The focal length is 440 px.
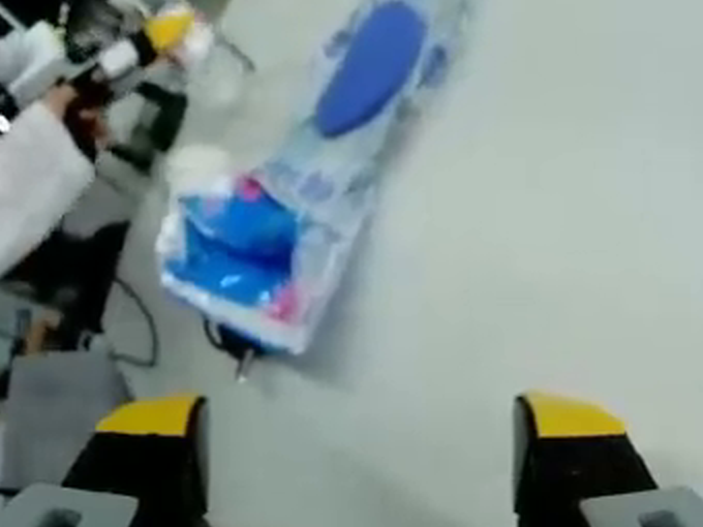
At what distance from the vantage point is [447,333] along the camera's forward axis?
0.19 m

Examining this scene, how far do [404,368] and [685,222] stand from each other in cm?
13.4

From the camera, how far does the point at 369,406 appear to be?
0.21m

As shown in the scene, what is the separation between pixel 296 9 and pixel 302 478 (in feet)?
1.47

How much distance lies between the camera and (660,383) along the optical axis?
0.12 meters

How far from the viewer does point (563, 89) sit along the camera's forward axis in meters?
0.17

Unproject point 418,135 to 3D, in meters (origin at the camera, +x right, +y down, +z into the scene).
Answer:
(0.037, -0.070, 0.232)

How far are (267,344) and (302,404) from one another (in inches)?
1.84

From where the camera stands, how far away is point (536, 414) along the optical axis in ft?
0.31

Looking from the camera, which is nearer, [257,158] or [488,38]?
[488,38]

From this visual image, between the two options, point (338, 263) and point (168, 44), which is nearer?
point (338, 263)

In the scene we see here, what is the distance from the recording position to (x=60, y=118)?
302 millimetres

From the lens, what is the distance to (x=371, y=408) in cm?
20.5

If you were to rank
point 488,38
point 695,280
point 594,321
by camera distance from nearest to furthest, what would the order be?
1. point 695,280
2. point 594,321
3. point 488,38

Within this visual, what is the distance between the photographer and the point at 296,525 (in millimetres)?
216

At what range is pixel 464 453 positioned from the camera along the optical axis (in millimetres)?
163

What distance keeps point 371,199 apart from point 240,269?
3.46 inches

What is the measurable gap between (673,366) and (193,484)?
143mm

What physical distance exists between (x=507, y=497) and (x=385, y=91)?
0.22 m

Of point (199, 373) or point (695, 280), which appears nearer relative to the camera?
point (695, 280)

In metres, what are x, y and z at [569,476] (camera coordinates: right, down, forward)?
(0.042, 0.043, 0.070)

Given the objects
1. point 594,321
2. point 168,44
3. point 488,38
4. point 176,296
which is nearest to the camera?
point 594,321

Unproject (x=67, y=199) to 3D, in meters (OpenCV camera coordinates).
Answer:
(-0.250, -0.048, 0.324)
